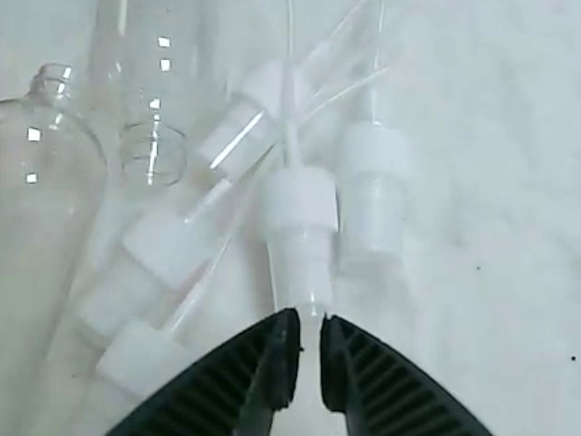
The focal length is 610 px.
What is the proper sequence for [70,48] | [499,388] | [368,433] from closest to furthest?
[368,433], [499,388], [70,48]

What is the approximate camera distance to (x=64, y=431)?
18.5 centimetres

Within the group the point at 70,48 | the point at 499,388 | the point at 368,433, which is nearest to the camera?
the point at 368,433

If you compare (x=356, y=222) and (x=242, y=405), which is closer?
(x=242, y=405)

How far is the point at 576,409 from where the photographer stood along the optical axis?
174 millimetres

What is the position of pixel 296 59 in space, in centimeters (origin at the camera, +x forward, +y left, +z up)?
(23.5, -0.3, 5.9)

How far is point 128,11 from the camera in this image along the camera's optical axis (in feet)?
0.808

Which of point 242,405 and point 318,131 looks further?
point 318,131

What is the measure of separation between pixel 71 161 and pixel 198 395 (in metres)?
0.132

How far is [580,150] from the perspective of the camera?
202 mm

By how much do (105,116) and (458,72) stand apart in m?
0.128

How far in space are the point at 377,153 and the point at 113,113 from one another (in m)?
0.098

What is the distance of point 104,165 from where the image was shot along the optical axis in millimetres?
219

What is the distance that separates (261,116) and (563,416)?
0.442ft

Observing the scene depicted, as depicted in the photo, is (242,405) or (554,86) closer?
(242,405)

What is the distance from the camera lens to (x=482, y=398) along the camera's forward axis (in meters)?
0.178

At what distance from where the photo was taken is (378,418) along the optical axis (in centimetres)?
10.3

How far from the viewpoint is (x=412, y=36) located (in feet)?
0.748

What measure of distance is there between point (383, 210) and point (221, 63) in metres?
0.090

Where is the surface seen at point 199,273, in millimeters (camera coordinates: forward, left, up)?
(202, 29, -18)

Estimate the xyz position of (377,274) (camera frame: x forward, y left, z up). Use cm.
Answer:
(19.5, -2.8, -1.8)

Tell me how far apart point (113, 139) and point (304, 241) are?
0.087 m

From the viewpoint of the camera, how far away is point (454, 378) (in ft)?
0.596
